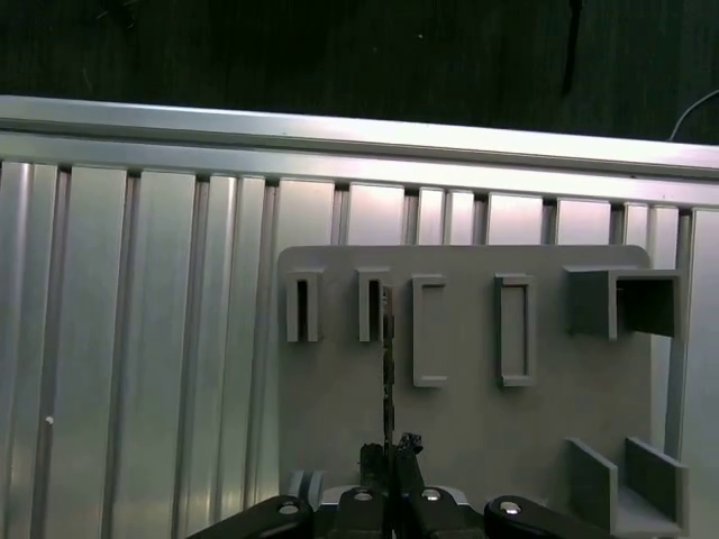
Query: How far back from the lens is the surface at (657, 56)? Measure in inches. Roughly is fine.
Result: Measured from the camera, the surface at (657, 56) is 43 in away.
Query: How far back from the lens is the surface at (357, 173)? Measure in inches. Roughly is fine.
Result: Measured from the camera, the surface at (357, 173) is 10 in away.
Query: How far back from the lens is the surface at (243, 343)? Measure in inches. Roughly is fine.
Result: Measured from the camera, the surface at (243, 343) is 10 in away.
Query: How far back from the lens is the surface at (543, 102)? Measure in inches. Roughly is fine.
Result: Measured from the camera, the surface at (543, 102) is 43 in away.
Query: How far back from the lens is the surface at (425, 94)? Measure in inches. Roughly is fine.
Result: Measured from the camera, the surface at (425, 94) is 42 in away.
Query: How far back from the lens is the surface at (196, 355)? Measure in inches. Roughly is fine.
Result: Measured from the camera, the surface at (196, 355) is 10 in away.
